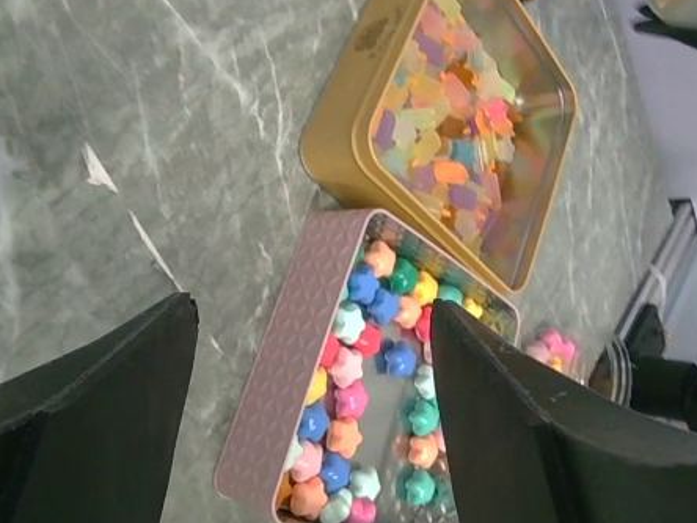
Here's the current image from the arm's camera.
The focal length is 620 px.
Measure the straight-line distance from the surface at (346, 60) to the surface at (325, 137).
[1] 3 centimeters
[2] 6 centimeters
2

Range to the surface at (658, 186)?
[1] 75 centimeters
[2] 46 centimeters
1

How far off is the surface at (476, 19) from whoever took this picture?
[1] 359 centimeters
[2] 180 centimeters
[3] 45 centimeters
[4] 90 centimeters
3

The surface at (325, 137) vs the surface at (149, 512), which is nearer the lens?
[1] the surface at (149, 512)
[2] the surface at (325, 137)
1

is the camera less than 7.2 centimeters away from the surface at (167, 373)
[1] No
[2] Yes
1

Distance of the surface at (27, 258) from camera < 40 centimeters?
[1] No
[2] Yes
2

If you stretched a string from the surface at (476, 19) straight to the surface at (658, 186), how long would it be?
[1] 11 centimeters
[2] 42 centimeters
[3] 27 centimeters
[4] 17 centimeters
2

Need depth of the surface at (346, 60) from the camera.
[1] 37 centimeters
[2] 17 centimeters
1

